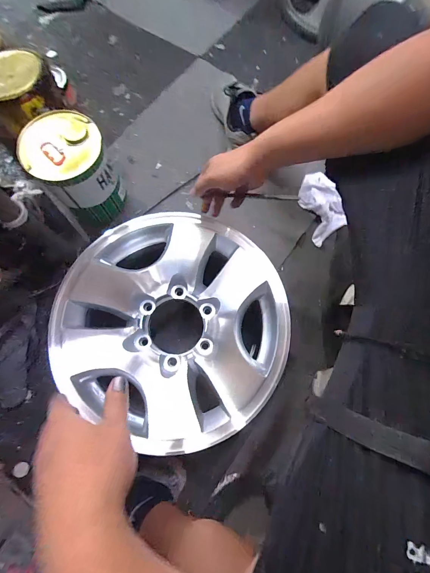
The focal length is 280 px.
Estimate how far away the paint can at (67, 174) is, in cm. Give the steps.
Endpoints: (27, 123), (122, 211)
Actual size ≈ 30.6 cm
Apparent size = √((122 − 27)² + (211 − 123)²) = 129 px
Depth = focal length × actual size ÷ apparent size = 280 × 30.6 ÷ 129 = 66.4 cm
